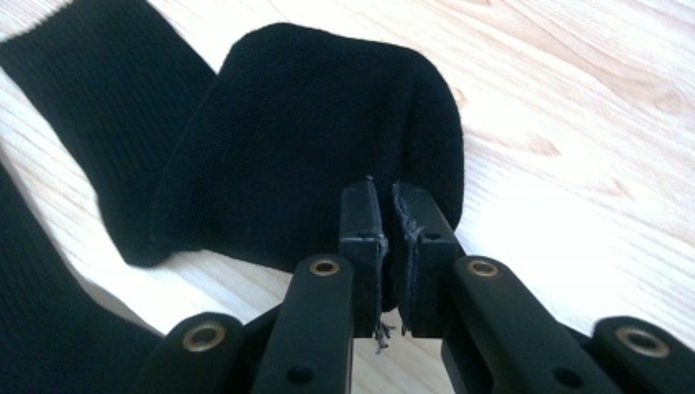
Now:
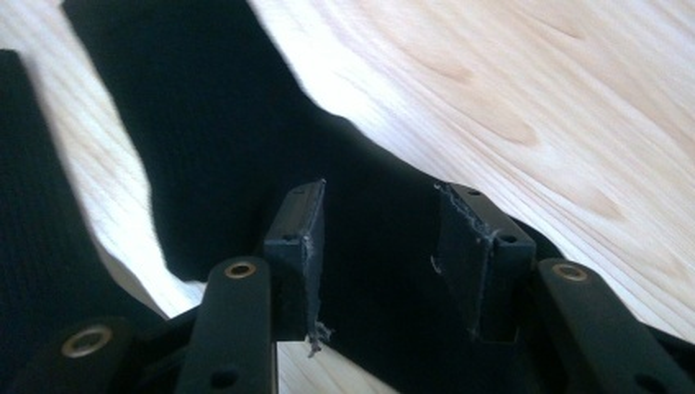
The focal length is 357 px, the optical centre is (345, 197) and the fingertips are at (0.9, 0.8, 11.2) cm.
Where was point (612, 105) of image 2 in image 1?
[530, 56]
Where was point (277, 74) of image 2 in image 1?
[201, 76]
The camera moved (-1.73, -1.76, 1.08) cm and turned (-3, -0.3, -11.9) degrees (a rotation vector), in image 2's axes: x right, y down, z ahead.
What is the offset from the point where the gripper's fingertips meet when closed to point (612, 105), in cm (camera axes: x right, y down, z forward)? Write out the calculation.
In image 1: (530, 56)
Lens distortion: small
Without the rotation = (530, 56) rotated by (3, 0.3, 11.9) degrees = (564, 76)
Parallax in x = 564 - 612 = -48 px
Pixels from centre = 564 - 345 = 219 px
Depth = (focal length × move right - pixels from centre × move ahead) / parallax = (357 × (-1.73) - 219 × 1.08) / (-48) = (-617.61 - 236.52) / (-48) = -854.13 / (-48) = 17.8 cm
Right of the camera = (x - centre x) × depth / focal length = (612 - 345) × 17.8 / 357 = 13.3 cm
Down from the camera = (y - centre y) × depth / focal length = (105 - 197) × 17.8 / 357 = -4.6 cm
From the fingertips = (right, down, depth) - fingertips = (13.3, -4.6, 17.8) - (0.9, 0.8, 11.2) = (12.4, -5.4, 6.6) cm
Between the fingers? no
